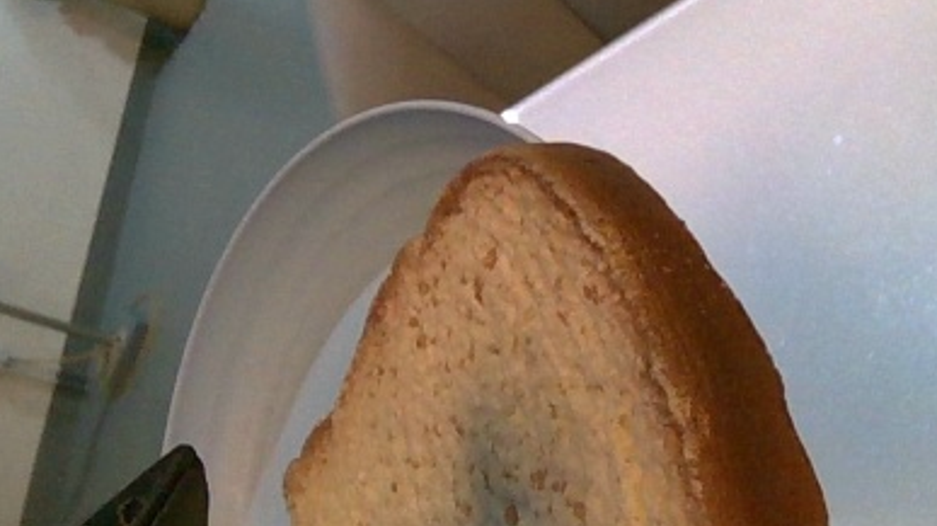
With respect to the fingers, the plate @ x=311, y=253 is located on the left.
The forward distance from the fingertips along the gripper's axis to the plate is 15.3 cm.
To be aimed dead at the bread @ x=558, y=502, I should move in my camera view down.
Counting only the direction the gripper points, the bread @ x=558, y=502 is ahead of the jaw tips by 2.1 cm.
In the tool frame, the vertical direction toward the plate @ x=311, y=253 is down.
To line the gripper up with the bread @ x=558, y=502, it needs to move 0.3 cm left.
